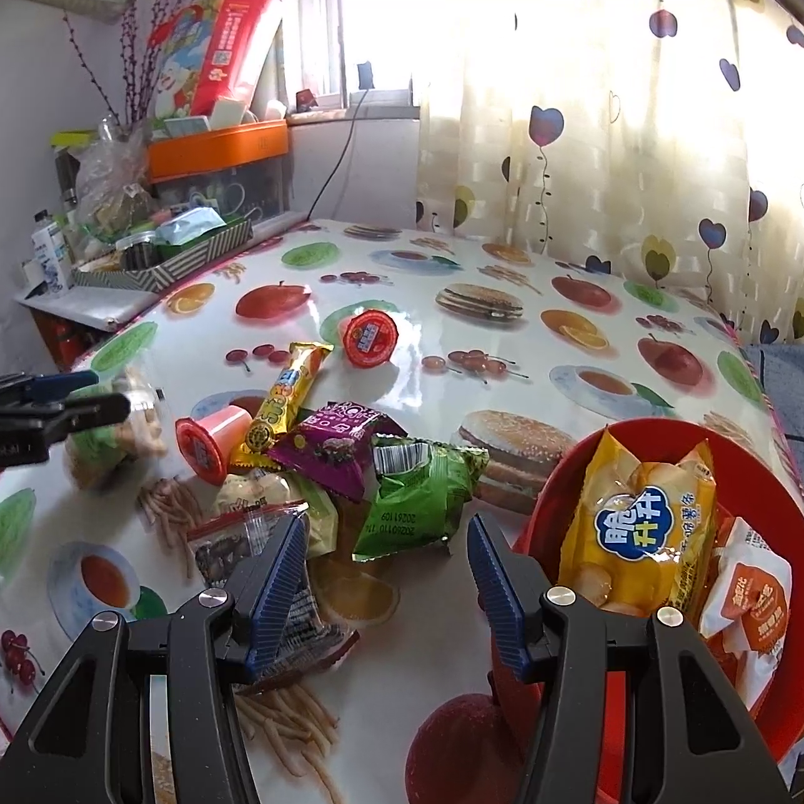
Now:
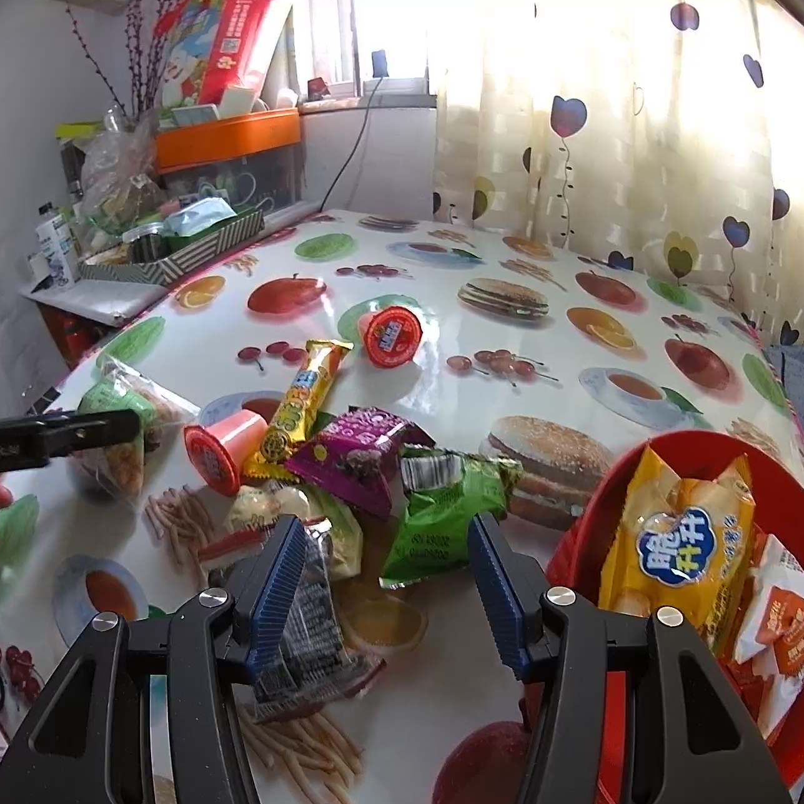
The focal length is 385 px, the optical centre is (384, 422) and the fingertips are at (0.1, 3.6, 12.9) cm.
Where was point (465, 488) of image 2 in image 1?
[430, 471]
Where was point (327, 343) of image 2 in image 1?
[309, 345]
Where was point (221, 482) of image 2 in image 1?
[209, 471]
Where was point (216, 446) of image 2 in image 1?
[204, 437]
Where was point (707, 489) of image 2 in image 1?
[667, 471]
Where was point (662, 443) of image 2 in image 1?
[621, 429]
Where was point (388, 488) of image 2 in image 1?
[361, 474]
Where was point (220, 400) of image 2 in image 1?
[209, 399]
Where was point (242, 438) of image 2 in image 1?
[228, 430]
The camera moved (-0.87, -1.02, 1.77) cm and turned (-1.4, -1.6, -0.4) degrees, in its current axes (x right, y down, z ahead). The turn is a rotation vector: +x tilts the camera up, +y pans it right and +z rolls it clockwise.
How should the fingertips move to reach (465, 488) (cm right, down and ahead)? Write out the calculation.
Match in image 1: (430, 471)
Lens distortion: small
Corrected for the turn = (430, 471) rotated by (1.4, 1.6, 0.4) degrees = (440, 462)
Parallax in y = 462 - 488 = -26 px
Pixels from centre = 462 - 422 = 40 px
Depth = (focal length · move down - pixels from centre · move ahead) / parallax = (385 · (-1.02) - 40 · 1.77) / (-26) = (-392.7 - 70.8) / (-26) = -463.5 / (-26) = 17.8 cm
Right of the camera = (x - centre x) · depth / focal length = (465 - 384) · 17.8 / 385 = 3.7 cm
Down from the camera = (y - centre y) · depth / focal length = (488 - 422) · 17.8 / 385 = 3.1 cm
From the fingertips = (right, down, depth) - fingertips = (3.7, 3.1, 17.8) - (0.1, 3.6, 12.9) = (3.6, -0.5, 4.9) cm
Between the fingers? no
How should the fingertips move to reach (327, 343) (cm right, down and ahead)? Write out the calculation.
Match in image 1: (309, 345)
Lens distortion: small
Corrected for the turn = (309, 345) rotated by (1.4, 1.6, 0.4) degrees = (320, 335)
Parallax in y = 335 - 343 = -8 px, too small to triangulate
Depth ≈ 28.7 cm
Right of the camera = (x - centre x) · depth / focal length = (327 - 384) · 28.7 / 385 = -4.2 cm
Down from the camera = (y - centre y) · depth / focal length = (343 - 422) · 28.7 / 385 = -5.9 cm
From the fingertips = (right, down, depth) - fingertips = (-4.2, -5.9, 28.7) - (0.1, 3.6, 12.9) = (-4.3, -9.5, 15.8) cm
Between the fingers? no
